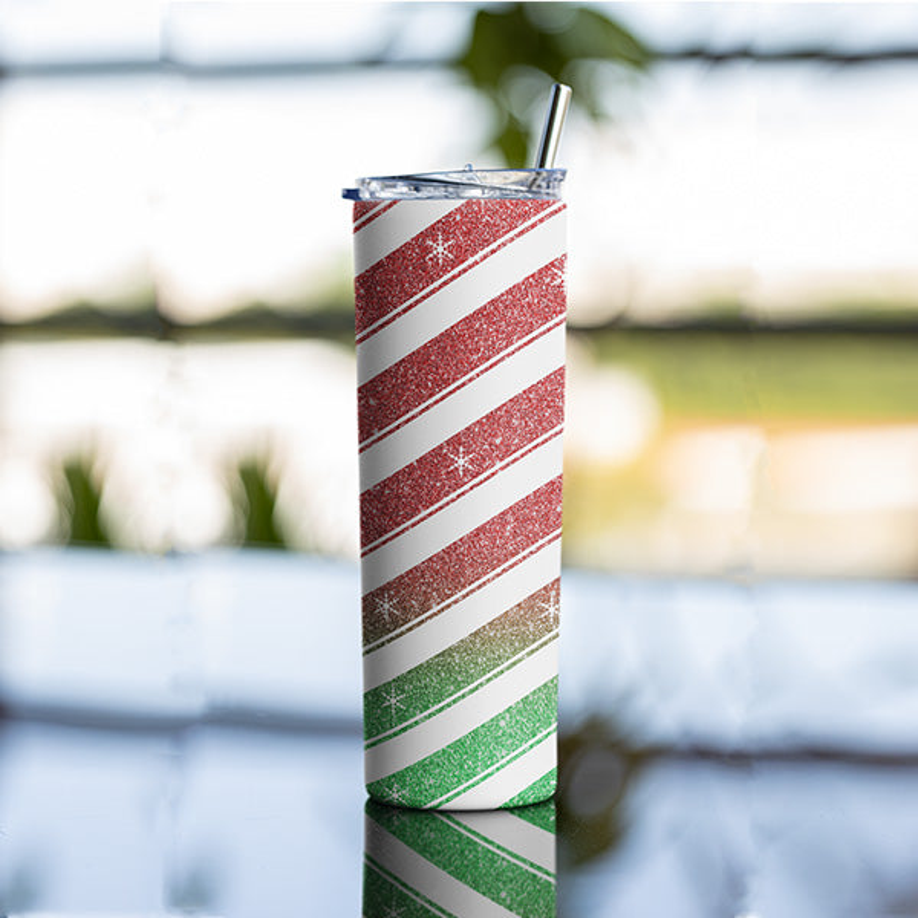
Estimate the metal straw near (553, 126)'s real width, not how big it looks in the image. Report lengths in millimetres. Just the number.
7

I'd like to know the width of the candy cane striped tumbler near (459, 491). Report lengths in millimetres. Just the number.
66

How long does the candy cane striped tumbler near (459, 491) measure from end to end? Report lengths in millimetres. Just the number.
212

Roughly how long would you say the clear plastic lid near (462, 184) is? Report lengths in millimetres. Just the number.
74

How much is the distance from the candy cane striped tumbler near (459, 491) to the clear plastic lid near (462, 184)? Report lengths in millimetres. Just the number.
102

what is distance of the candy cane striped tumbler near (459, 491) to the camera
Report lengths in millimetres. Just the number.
671

